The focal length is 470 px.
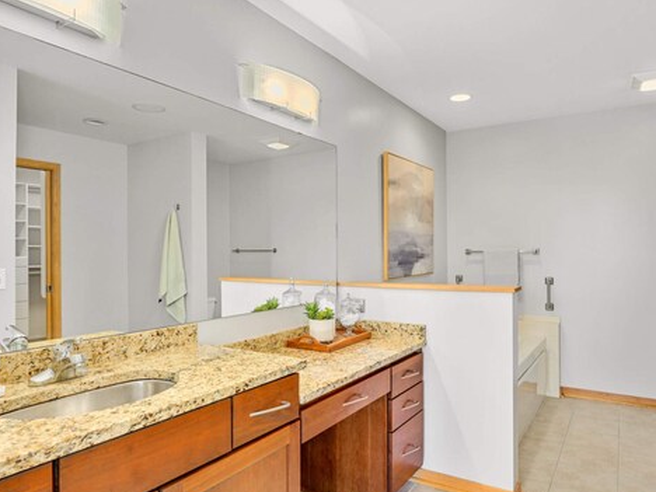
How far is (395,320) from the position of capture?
259cm

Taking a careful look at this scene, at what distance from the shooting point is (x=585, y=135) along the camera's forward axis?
3.83 m

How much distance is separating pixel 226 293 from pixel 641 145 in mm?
3468

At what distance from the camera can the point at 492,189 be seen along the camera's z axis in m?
4.24

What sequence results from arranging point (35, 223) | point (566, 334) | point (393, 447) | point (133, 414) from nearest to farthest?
1. point (133, 414)
2. point (35, 223)
3. point (393, 447)
4. point (566, 334)

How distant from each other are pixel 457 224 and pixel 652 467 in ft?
7.93

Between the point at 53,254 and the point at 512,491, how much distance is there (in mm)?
2269

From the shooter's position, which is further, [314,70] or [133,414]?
[314,70]

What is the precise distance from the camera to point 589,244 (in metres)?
3.81

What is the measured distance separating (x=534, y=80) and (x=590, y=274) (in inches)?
67.1

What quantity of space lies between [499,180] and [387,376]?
8.80 feet

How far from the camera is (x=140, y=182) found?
170 cm

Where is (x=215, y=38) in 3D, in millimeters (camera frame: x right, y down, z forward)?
(-477, -881, 2006)

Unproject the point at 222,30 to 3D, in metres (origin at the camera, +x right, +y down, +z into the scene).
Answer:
(-0.45, -0.93, 2.04)

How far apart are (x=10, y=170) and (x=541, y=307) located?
393cm

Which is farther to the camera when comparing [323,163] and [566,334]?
[566,334]

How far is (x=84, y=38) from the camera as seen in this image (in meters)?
1.55

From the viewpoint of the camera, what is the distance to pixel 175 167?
6.05 feet

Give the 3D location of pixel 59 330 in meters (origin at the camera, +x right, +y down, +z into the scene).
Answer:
(-0.84, 0.26, 1.49)

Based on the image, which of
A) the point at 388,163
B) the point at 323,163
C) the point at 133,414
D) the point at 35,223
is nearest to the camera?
the point at 133,414

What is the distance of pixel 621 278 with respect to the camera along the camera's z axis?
12.1 feet

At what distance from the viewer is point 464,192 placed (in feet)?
14.4

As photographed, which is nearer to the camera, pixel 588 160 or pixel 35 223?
pixel 35 223
